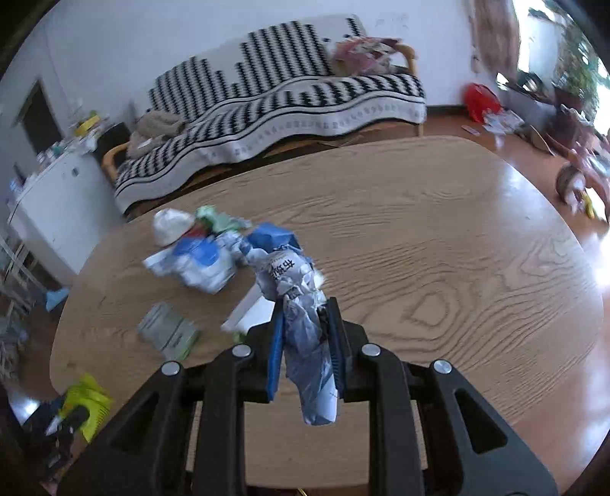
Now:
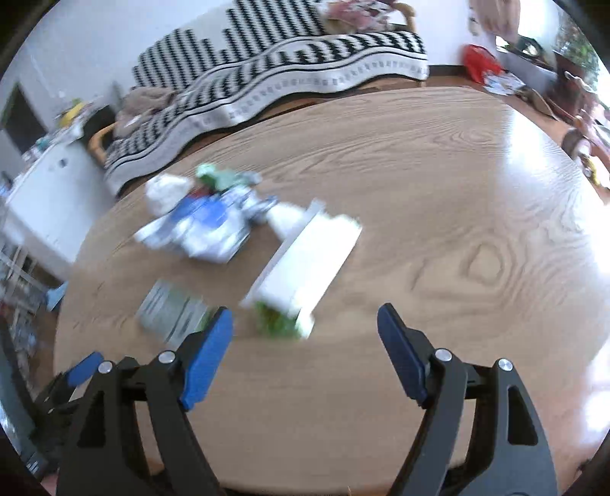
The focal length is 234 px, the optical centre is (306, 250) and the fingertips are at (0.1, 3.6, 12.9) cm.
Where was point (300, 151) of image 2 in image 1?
[287, 201]
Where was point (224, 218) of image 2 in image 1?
[216, 258]
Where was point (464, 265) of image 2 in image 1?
[409, 310]
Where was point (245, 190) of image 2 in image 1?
[236, 235]
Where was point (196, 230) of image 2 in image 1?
[193, 265]
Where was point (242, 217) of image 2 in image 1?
[230, 258]
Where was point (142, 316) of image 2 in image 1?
[142, 329]
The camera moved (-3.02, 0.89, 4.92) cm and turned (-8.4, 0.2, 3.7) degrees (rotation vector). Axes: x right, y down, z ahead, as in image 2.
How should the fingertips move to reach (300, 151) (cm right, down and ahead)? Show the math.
In image 1: (287, 201)
Lens distortion: small
With the camera's turn undone = (287, 201) rotated by (8.4, -0.2, -3.7) degrees = (281, 165)
Disparity in x = 281 − 300 = -19 px
Pixels from centre = 281 − 306 = -25 px
Depth = (focal length × move right − pixels from centre × move ahead) / disparity = (234 × (-3.02) − (-25) × 4.92) / (-19) = (-706.68 − (-123)) / (-19) = -583.68 / (-19) = 30.7 cm
Right of the camera ≈ -0.7 cm
Down from the camera ≈ -13.7 cm
Offset = (right, down, depth) − fingertips = (-0.7, -13.7, 30.7) − (0.1, 3.6, 12.9) = (-0.8, -17.3, 17.8) cm
Between the fingers? no
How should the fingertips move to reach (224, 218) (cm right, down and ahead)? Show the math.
In image 1: (216, 258)
Lens distortion: too large to triangulate
Estimated depth ≈ 22.8 cm
Right of the camera ≈ -8.3 cm
Down from the camera ≈ -3.2 cm
Offset = (right, down, depth) − fingertips = (-8.3, -3.2, 22.8) − (0.1, 3.6, 12.9) = (-8.4, -6.8, 9.9) cm
Between the fingers? no
